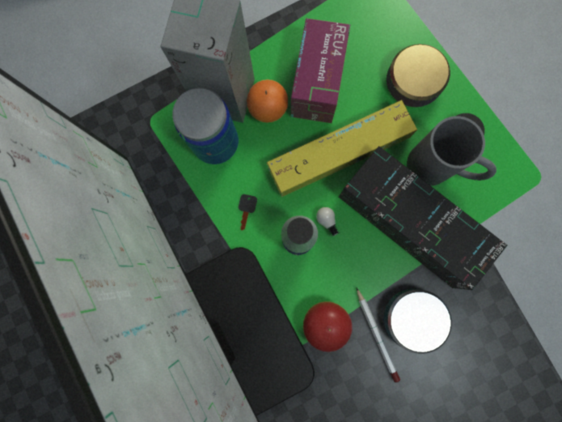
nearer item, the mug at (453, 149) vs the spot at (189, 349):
the spot at (189, 349)
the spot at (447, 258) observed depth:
0.57 meters
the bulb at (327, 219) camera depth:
0.63 meters
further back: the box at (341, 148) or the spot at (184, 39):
the box at (341, 148)
